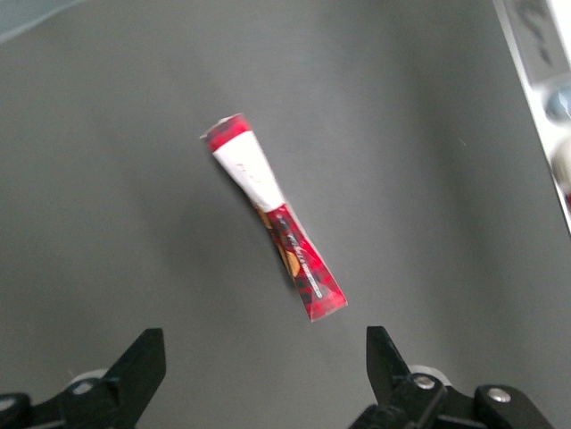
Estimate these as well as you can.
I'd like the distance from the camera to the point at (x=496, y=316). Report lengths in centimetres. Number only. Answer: 47
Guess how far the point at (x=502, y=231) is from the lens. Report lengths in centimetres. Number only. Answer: 45
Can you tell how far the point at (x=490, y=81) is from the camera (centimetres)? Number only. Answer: 42
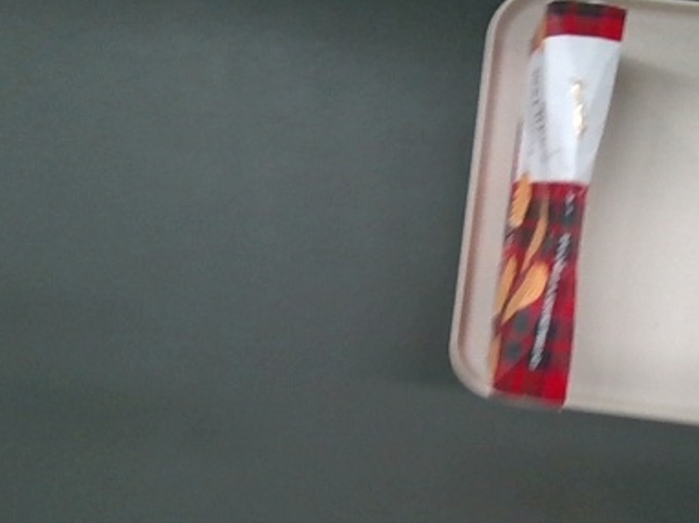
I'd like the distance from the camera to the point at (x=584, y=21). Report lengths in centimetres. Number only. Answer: 35
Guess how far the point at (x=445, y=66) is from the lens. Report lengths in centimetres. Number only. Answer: 46
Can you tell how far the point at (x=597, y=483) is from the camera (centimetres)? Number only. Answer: 47
